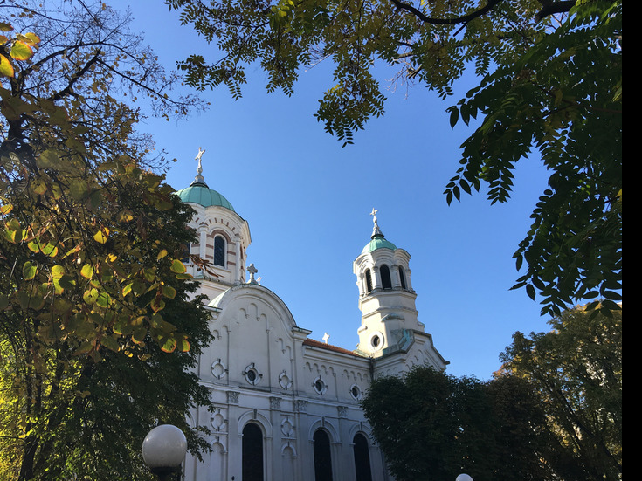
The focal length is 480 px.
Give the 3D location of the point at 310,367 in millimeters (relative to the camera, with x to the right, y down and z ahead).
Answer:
(-605, 7186, 27137)

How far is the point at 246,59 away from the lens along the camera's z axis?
6427 millimetres

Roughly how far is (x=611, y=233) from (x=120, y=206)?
464 cm

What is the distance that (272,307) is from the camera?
1048 inches

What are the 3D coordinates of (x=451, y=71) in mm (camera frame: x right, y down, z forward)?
(1667, -2176, 6263)

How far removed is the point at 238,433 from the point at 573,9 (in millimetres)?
21518

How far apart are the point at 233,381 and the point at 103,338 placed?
65.0ft

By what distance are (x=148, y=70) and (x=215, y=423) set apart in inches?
739

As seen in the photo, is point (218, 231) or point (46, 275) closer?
point (46, 275)

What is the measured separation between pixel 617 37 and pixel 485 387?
2294 centimetres

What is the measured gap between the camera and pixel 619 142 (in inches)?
145

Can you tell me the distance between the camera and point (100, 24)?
5.10 m

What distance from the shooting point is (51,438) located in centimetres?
1025

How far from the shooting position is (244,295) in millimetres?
25653

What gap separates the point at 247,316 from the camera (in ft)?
83.5

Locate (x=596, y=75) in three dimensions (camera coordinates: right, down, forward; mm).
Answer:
(2228, -1339, 4002)

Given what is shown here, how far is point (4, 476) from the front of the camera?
11004 millimetres

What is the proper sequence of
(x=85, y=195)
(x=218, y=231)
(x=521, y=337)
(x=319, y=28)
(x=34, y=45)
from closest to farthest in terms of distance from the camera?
(x=34, y=45) → (x=85, y=195) → (x=319, y=28) → (x=521, y=337) → (x=218, y=231)

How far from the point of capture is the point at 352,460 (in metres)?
25.8

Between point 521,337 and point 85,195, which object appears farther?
point 521,337

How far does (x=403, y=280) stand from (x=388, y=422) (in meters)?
12.4

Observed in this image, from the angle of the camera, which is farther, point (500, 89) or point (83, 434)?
point (83, 434)

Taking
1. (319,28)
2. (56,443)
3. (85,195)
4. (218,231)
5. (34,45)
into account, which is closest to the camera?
(34,45)
